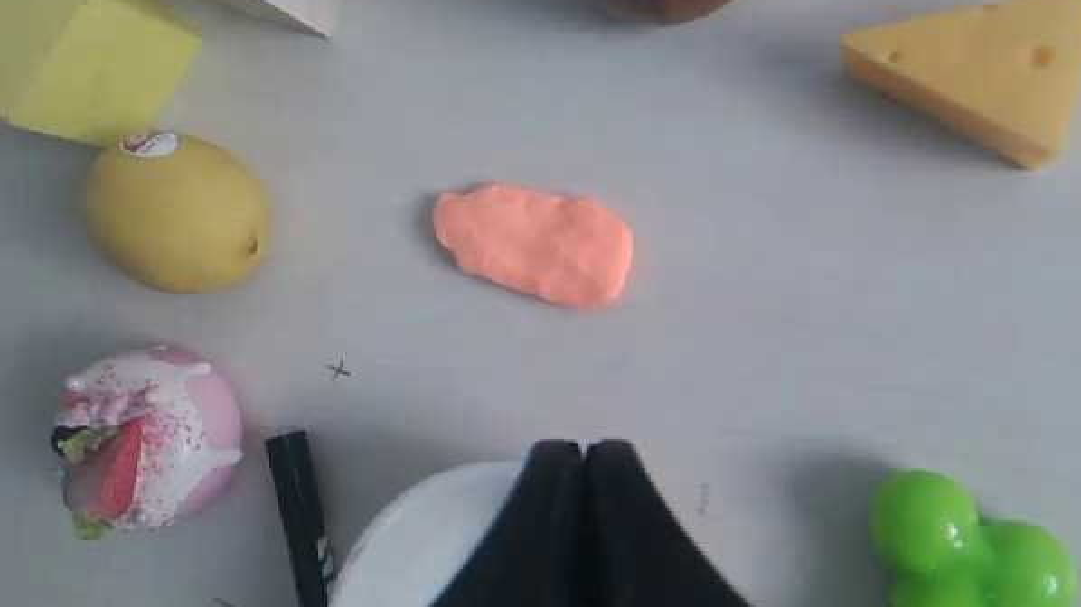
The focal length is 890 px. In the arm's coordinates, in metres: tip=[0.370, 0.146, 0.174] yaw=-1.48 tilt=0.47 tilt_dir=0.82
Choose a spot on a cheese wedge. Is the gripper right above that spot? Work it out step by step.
Cheese wedge: at (995, 69)
Where the gripper would land: (748, 354)
Offset right in the image ≈ 0.070 m
Offset up in the image ≈ 0.089 m
Image right, in the arm's axes = (cos(yaw), sin(yaw)) = (cos(-1.48), sin(-1.48)) = (0.091, -0.996)
Image up, in the arm's axes = (-sin(yaw), cos(yaw)) = (0.996, 0.091)
Move = offset right * image right + offset up * image up = 0.070 * (0.091, -0.996) + 0.089 * (0.996, 0.091) = (0.095, -0.062) m
Target = tip + move = (0.370, 0.146) + (0.095, -0.062) = (0.465, 0.084) m
Distance to move = sqrt(0.095^2 + (-0.062)^2) = 0.113 m
Lined up (within 0.02 m)? 0.113 >= 0.02, so no
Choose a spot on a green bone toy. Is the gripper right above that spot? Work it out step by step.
Green bone toy: at (969, 575)
Where the gripper would land: (748, 354)
Offset right in the image ≈ 0.067 m
Offset up in the image ≈ -0.056 m
Image right, in the arm's axes = (cos(yaw), sin(yaw)) = (cos(-1.48), sin(-1.48)) = (0.091, -0.996)
Image up, in the arm's axes = (-sin(yaw), cos(yaw)) = (0.996, 0.091)
Move = offset right * image right + offset up * image up = 0.067 * (0.091, -0.996) + (-0.056) * (0.996, 0.091) = (-0.050, -0.072) m
Target = tip + move = (0.370, 0.146) + (-0.050, -0.072) = (0.320, 0.074) m
Distance to move = sqrt((-0.050)^2 + (-0.072)^2) = 0.088 m
Lined up (within 0.02 m)? 0.088 >= 0.02, so no
